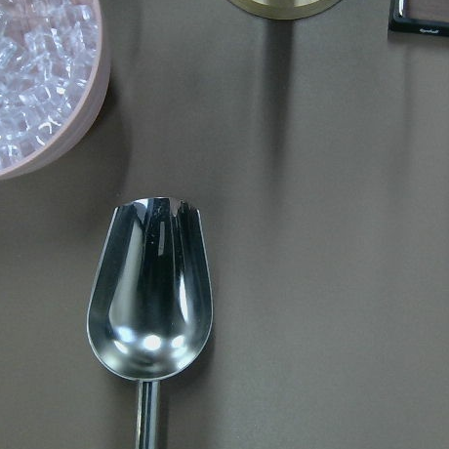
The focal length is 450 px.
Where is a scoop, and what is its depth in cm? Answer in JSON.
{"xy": [150, 305], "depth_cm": 35.9}
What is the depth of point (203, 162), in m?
0.39
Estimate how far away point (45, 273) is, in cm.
39.0
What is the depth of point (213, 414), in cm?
38.5
